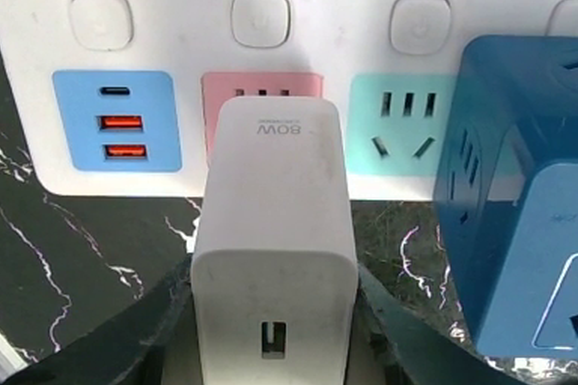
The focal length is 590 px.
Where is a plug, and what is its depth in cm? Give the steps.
Position in the image: (274, 260)
Opposite edges: (194, 254), (354, 254)
Size in pixels = 354 - 194 = 160 px
Actual size: about 3.0 cm
Distance from the camera = focal length * actual size / size in pixels = 590 * 3.0 / 160 = 11.1 cm
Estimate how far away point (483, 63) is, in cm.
14.3
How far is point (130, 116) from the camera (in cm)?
17.1
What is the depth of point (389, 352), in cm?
8.6
